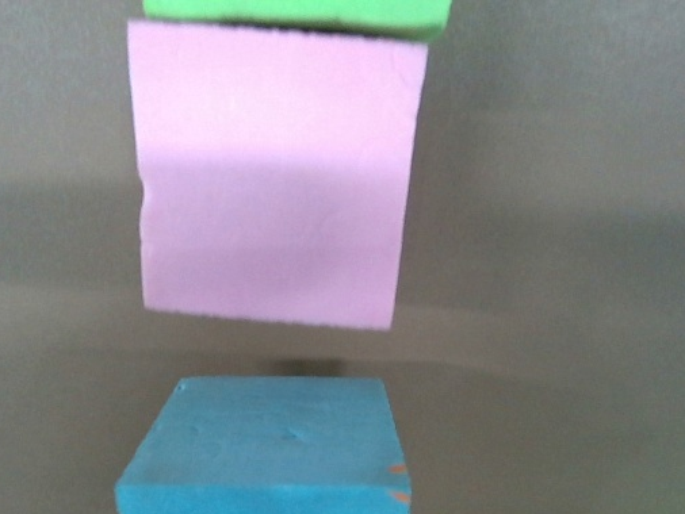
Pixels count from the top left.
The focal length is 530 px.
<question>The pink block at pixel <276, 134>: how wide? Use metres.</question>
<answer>0.057 m</answer>
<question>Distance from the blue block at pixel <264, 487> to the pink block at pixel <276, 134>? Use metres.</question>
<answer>0.072 m or so.</answer>
